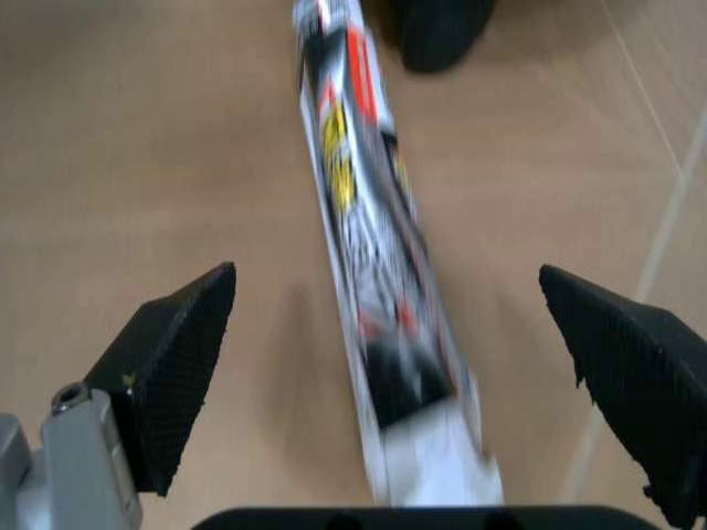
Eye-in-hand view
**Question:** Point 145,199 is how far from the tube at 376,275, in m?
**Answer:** Around 0.156m.

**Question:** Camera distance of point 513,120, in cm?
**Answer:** Around 24.8cm.

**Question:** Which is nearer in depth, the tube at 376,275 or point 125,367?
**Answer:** Point 125,367.

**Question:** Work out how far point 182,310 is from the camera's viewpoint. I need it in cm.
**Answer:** Around 9.0cm.

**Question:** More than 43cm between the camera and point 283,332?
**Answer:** No.

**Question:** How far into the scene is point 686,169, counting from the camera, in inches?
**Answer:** Around 9.4in.

